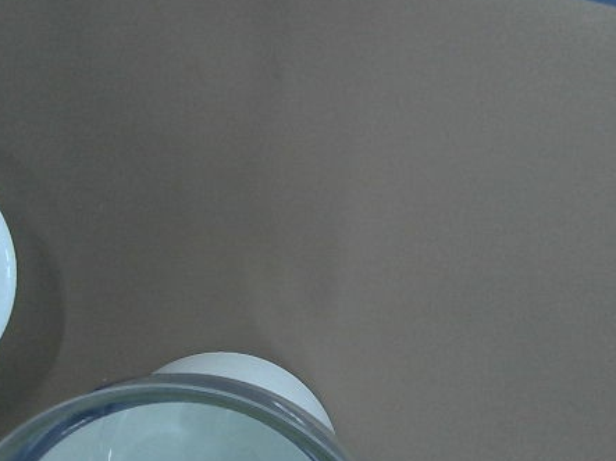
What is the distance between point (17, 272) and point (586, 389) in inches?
9.57

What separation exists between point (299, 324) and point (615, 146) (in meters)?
0.15

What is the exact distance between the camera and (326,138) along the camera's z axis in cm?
27.4

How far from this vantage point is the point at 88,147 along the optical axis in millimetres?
275

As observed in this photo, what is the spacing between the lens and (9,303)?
0.871 feet

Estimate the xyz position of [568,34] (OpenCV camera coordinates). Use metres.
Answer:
(0.112, -0.085, 0.277)

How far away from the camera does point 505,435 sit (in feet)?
0.88

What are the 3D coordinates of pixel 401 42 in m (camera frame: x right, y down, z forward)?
(0.040, -0.080, 0.277)

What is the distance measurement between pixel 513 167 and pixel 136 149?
159 millimetres

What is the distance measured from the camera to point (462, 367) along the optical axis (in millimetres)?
269

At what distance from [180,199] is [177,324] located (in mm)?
52

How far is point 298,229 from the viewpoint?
272 millimetres

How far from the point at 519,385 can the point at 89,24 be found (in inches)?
9.28

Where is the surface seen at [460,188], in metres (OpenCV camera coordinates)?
(0.065, -0.018, 0.273)

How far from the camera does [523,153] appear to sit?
0.898 feet

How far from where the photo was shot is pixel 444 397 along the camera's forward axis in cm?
26.8

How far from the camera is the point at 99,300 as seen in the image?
0.27 m

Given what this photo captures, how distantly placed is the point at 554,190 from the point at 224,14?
6.23 inches
